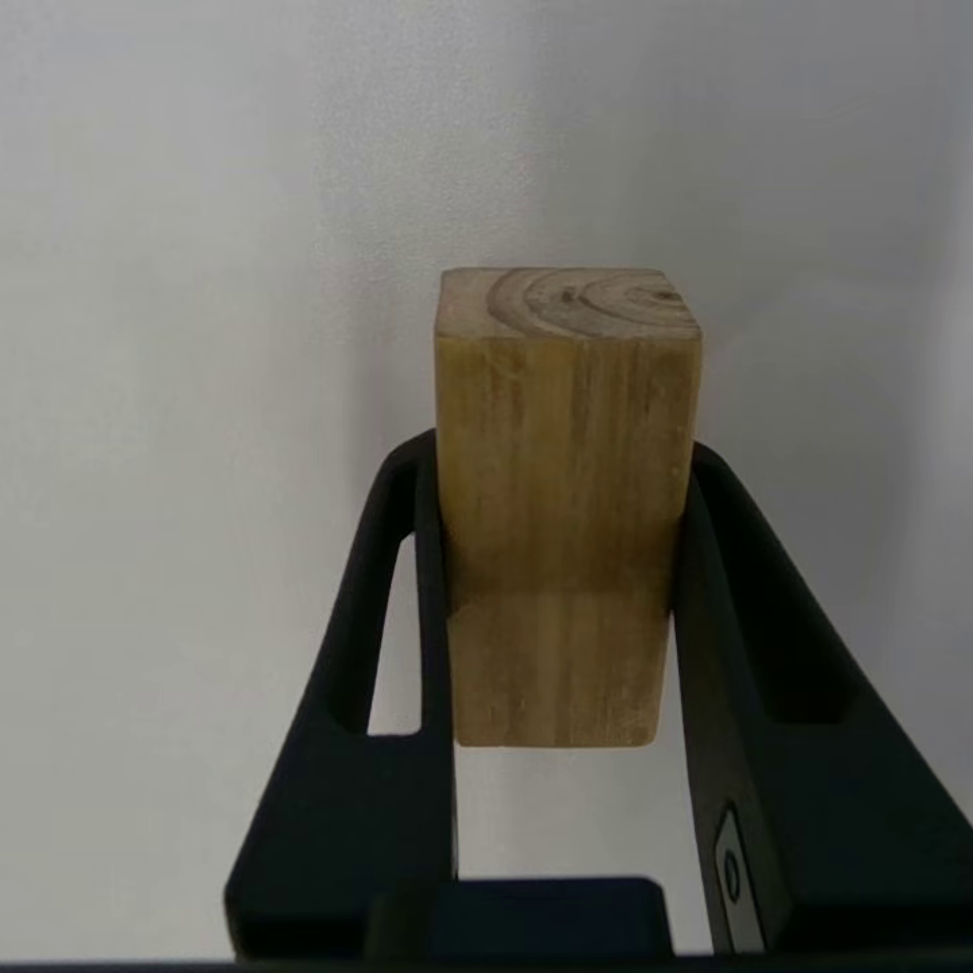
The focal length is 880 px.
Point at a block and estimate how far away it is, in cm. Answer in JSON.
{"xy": [564, 488], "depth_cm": 10.5}
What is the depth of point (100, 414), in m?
0.148
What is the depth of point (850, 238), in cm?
12.7
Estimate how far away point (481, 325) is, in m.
0.101
